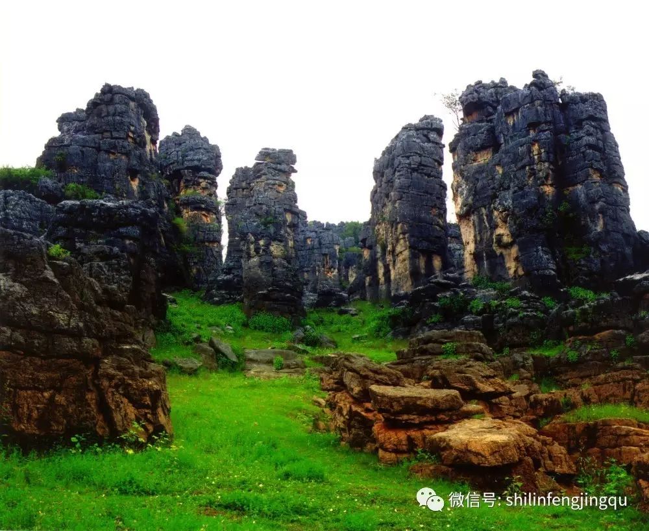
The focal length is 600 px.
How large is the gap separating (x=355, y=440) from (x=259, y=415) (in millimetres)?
4176

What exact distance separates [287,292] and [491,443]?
2795 cm

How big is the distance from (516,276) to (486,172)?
797cm

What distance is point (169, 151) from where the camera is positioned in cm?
5669

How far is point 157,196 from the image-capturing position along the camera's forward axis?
147ft

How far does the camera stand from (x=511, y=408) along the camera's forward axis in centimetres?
1645

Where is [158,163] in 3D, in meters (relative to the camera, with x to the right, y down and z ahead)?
(-13.26, -8.14, 48.06)

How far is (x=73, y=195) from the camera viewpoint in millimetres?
38188

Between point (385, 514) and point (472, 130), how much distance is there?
3789 centimetres

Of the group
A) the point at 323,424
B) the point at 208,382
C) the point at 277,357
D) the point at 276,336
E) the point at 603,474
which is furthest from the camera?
the point at 276,336

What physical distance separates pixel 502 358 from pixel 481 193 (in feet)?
62.3

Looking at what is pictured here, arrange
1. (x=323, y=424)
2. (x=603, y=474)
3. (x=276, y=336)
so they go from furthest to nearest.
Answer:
(x=276, y=336) → (x=323, y=424) → (x=603, y=474)

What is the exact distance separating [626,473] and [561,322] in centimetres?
1527

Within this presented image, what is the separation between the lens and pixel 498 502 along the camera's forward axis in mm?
10844

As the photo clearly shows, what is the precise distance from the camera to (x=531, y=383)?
2175 cm

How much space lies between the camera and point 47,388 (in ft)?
38.6

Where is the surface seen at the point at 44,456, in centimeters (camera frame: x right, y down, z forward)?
(-515, 351, 1111)

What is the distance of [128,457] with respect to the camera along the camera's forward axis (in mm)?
11555

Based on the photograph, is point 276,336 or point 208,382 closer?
point 208,382

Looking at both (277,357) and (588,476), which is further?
(277,357)

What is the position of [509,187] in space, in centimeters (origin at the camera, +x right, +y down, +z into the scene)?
(1212, -507, 3947)

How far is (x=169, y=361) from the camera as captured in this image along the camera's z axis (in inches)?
939

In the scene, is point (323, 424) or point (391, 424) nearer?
point (391, 424)
